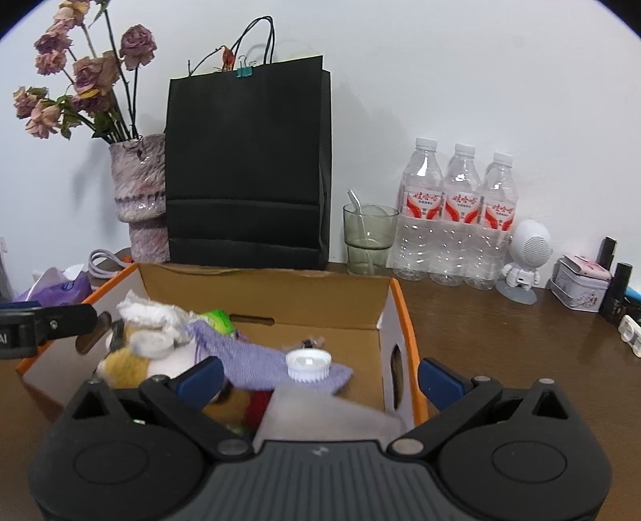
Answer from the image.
Q: Which one is closer up, the spot at pixel (97, 204) or the spot at pixel (471, 353)?
A: spot at pixel (471, 353)
Q: distance camera the spot at pixel (257, 354)
Answer in mm. Leave out the unit.
A: 266
Q: What's the depth of the spot at pixel (552, 398) in this frame? Answer in mm. Leave out the unit.
A: 67
Q: What's the depth to the spot at pixel (101, 149)? Answer in mm. Leave out the unit.
A: 509
Q: Which is farther from the spot the photo was taken from, the spot at pixel (92, 336) or the spot at pixel (416, 304)?
A: spot at pixel (416, 304)
Q: Please determine how far apart the spot at pixel (97, 204) and the spot at pixel (416, 304) are. Answer in mm. Leave out the unit.
A: 763
